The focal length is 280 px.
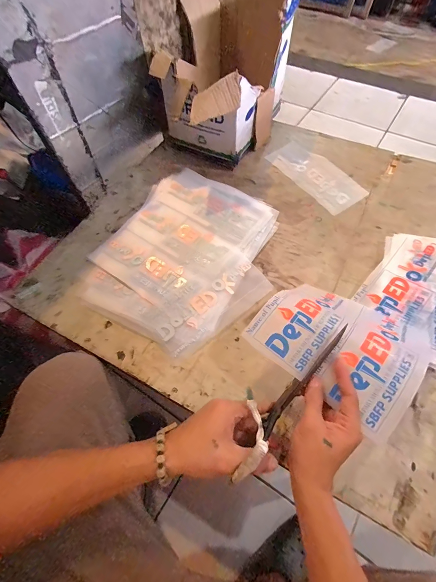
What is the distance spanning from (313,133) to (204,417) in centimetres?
76.1

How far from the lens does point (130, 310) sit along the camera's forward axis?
1.619 feet

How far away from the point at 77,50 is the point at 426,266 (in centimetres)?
77.1

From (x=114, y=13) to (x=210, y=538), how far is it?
1.128 m

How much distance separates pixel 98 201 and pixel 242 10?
57.9 centimetres

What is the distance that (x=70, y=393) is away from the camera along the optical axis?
43.2 cm

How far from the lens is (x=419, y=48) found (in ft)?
5.997

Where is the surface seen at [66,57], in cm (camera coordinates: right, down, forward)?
(-28.3, -43.5, 51.8)

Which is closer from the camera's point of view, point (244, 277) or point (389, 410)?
point (389, 410)

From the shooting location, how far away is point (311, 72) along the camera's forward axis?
1.516 m

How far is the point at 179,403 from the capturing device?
422mm

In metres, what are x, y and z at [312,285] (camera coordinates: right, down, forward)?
(0.191, -0.010, 0.558)

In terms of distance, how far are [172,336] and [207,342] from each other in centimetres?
6.2

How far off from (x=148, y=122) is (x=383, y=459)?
85.5cm

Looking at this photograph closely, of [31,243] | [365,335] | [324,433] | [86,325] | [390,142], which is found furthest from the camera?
[390,142]

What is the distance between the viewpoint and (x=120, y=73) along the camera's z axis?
1.992 ft

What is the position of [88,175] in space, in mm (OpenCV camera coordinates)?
(-308, -274, 659)

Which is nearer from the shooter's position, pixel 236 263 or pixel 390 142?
pixel 236 263

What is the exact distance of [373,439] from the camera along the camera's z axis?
331mm

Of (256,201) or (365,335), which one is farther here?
(256,201)

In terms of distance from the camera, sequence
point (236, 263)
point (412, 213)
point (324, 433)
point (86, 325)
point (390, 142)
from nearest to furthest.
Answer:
point (324, 433) → point (86, 325) → point (236, 263) → point (412, 213) → point (390, 142)

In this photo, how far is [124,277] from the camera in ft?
1.705

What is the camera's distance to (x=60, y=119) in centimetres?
55.0
